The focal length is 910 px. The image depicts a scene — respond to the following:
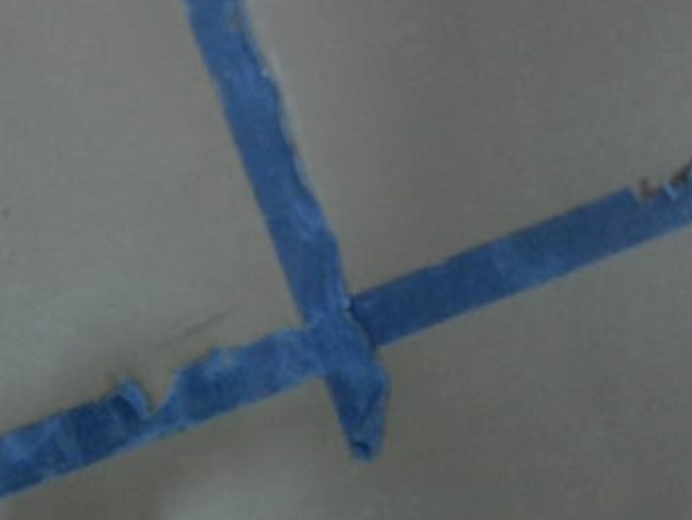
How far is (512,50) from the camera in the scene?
0.493 feet

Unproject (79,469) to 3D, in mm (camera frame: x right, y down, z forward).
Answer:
(-44, 35, 148)

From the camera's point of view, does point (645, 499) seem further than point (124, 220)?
Yes

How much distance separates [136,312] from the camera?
0.481 ft

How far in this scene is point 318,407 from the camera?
15.3cm

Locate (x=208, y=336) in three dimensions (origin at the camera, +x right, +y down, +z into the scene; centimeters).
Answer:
(-2.3, 1.3, 14.9)

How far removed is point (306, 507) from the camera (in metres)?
0.155

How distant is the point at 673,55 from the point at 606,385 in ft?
0.185

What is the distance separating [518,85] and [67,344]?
84 mm

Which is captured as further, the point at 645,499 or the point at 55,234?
the point at 645,499

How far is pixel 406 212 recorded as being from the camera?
15.1 cm

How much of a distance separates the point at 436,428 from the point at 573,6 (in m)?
0.073

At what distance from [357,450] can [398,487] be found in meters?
0.010

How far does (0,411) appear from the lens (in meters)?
0.145

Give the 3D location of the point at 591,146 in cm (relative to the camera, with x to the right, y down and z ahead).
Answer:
(4.1, -1.9, 15.4)

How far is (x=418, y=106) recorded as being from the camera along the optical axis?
149mm

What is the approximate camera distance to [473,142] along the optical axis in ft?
0.496

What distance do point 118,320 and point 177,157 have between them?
2.8cm

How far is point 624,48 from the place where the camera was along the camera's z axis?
153 mm

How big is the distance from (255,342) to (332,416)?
1.9cm
